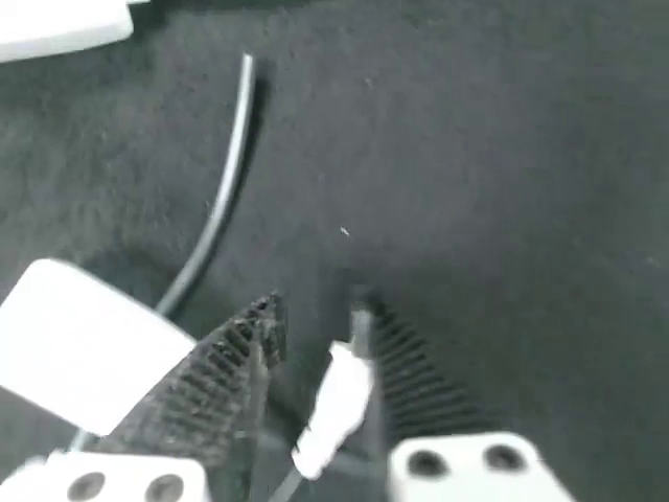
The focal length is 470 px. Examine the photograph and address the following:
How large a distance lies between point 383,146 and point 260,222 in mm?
47

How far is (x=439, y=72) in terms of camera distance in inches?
6.17

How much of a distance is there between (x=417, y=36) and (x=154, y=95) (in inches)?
3.38

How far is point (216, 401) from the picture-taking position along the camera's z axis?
92mm

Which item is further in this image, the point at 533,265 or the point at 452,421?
the point at 533,265

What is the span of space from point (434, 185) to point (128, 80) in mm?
102

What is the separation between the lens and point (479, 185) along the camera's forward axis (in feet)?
0.526

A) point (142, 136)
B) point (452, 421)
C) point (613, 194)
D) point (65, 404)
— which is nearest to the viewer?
point (452, 421)

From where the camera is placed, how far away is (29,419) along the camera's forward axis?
0.147 m

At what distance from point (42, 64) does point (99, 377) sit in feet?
0.306

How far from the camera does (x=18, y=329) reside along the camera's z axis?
12.1cm

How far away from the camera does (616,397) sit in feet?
0.561

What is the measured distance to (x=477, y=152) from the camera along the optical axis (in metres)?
0.160

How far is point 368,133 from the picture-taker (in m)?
0.155

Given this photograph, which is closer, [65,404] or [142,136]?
[65,404]

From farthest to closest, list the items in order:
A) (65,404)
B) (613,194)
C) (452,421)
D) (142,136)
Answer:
1. (613,194)
2. (142,136)
3. (65,404)
4. (452,421)

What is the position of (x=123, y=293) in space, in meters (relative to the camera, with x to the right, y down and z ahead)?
(-0.063, 0.015, 0.148)

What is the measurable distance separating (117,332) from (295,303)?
0.176 ft

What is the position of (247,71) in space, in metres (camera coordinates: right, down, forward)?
(-0.025, -0.053, 0.147)

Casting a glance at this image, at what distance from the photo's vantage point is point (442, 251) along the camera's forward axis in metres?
0.160

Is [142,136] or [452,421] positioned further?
[142,136]

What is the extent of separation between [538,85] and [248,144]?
100 mm

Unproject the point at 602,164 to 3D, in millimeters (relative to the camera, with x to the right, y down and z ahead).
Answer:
(95, -27, 166)
